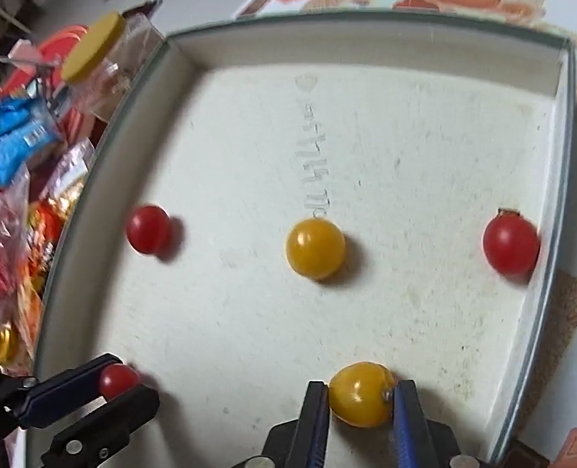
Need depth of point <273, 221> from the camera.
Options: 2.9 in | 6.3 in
6.3 in
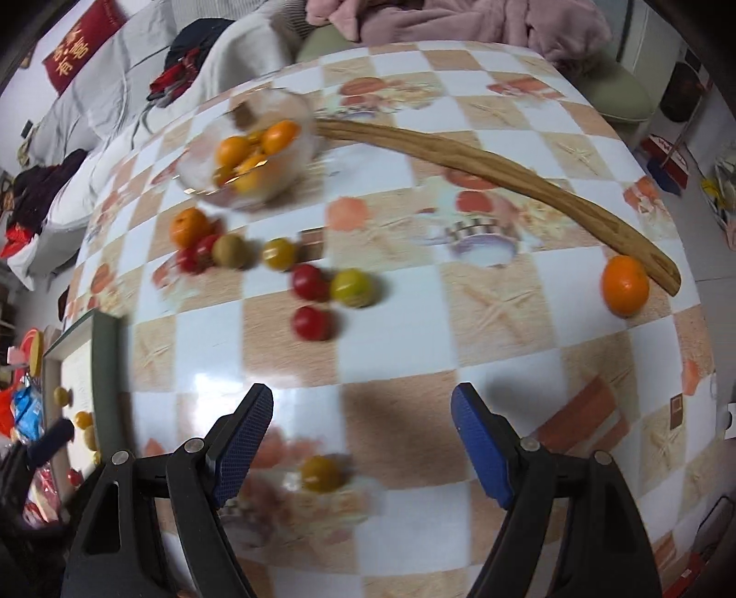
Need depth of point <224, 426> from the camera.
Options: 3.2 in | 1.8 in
3.2 in
